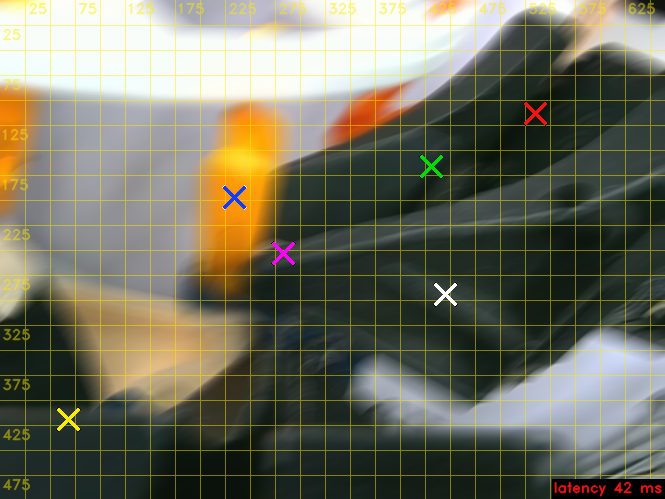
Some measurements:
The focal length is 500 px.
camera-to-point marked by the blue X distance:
11.4 centimeters
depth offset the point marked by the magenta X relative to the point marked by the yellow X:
8.8 centimeters
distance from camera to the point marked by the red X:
16.6 centimeters
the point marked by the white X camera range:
13.3 centimeters
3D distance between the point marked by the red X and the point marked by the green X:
3.9 centimeters
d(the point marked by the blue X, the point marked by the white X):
6.0 centimeters
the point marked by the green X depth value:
16.0 centimeters
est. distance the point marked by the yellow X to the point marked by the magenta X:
8.9 centimeters
